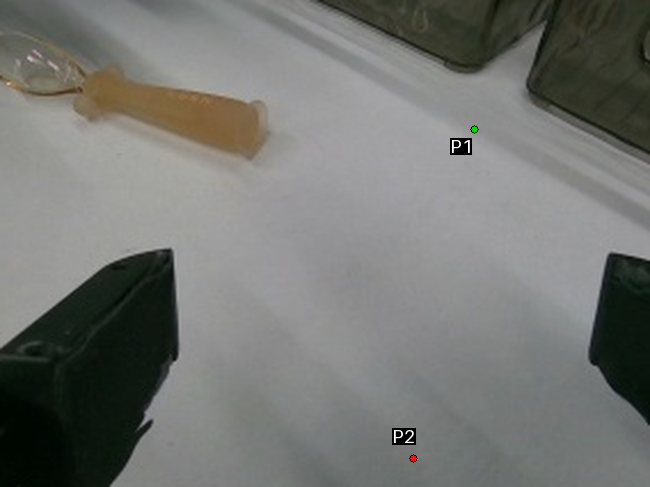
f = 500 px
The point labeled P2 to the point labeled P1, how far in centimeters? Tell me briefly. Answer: 12.6 centimetres
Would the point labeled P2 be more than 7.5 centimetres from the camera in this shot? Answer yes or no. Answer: Yes.
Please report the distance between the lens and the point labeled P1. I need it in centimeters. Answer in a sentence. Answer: That's 19.2 centimetres.
